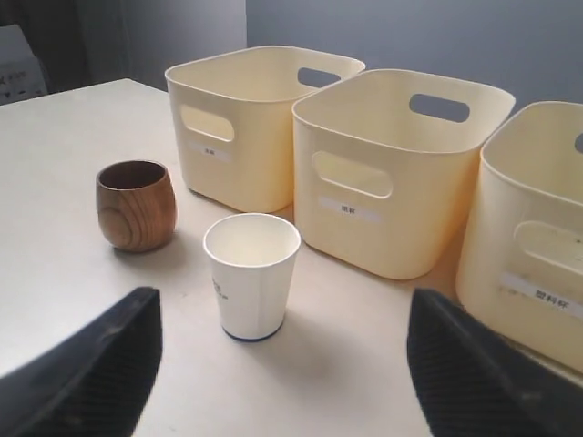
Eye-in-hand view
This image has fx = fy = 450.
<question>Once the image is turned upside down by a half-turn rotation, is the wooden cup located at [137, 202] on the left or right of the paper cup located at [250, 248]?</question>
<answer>Right.</answer>
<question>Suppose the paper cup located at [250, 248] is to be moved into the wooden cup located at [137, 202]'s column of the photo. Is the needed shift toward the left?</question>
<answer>Yes.</answer>
